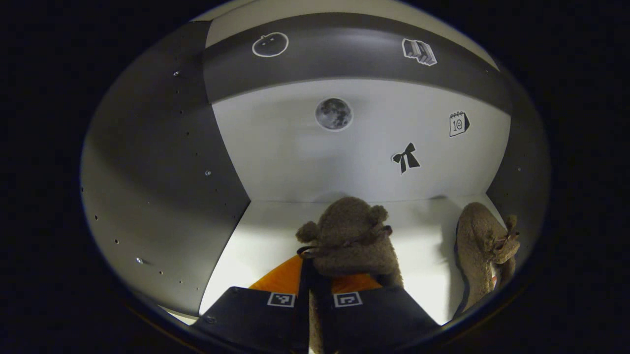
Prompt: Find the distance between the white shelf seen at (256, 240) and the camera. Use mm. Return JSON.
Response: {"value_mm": 209}

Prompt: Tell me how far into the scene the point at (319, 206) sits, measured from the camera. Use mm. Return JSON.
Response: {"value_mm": 256}

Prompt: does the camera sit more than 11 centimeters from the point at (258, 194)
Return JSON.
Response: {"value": true}

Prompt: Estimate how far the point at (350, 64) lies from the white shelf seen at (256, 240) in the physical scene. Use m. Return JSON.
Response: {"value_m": 0.28}

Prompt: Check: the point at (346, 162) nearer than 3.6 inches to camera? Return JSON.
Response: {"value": false}

